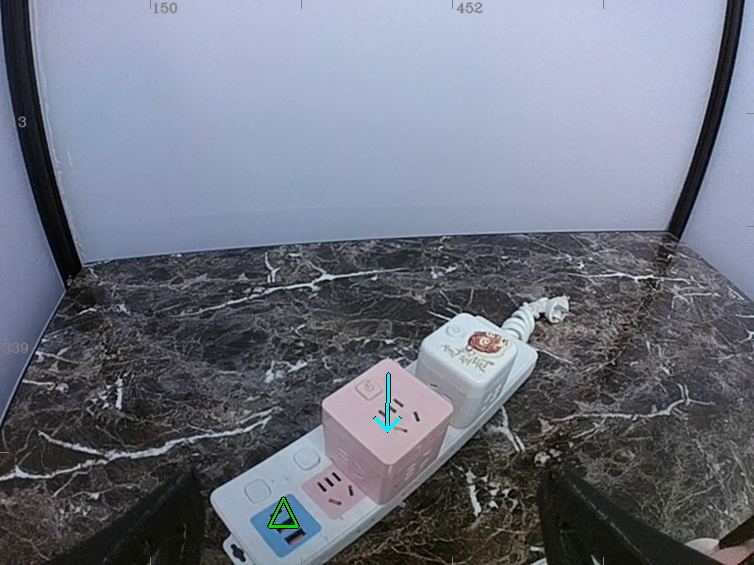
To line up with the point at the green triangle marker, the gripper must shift left.
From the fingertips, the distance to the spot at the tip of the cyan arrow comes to 13 cm.
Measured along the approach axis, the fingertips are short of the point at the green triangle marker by 8 cm.
